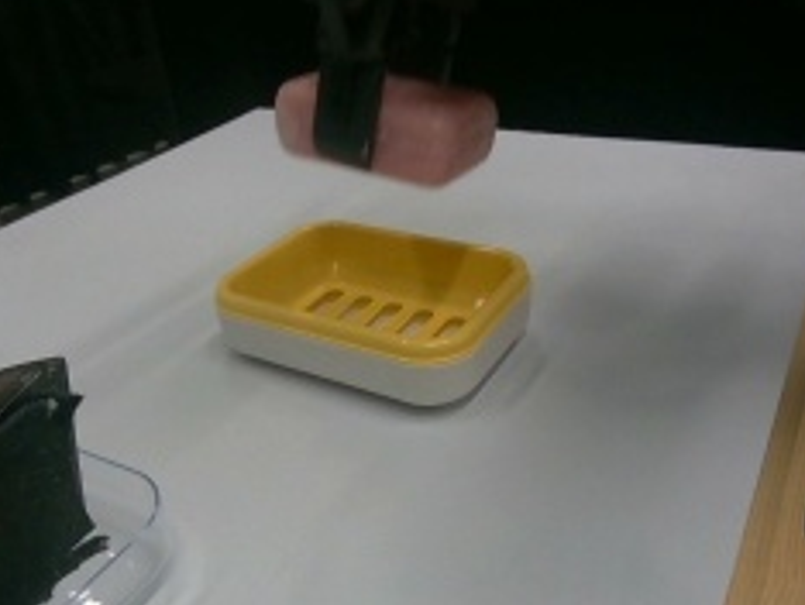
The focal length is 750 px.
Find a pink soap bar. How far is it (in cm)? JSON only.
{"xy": [438, 118], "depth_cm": 26.7}
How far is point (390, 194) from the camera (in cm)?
51.7
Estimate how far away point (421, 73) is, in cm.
30.0
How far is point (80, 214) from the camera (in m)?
0.522
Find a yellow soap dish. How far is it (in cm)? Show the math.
Position in the image: (383, 307)
Endpoints: (223, 283), (517, 338)
Size in pixels = sqrt((517 - 223)^2 + (338 - 283)^2) = 299 px
True size ≈ 13.6 cm
Depth = focal length * true size / size in pixels = 750 * 13.6 / 299 = 34.1 cm
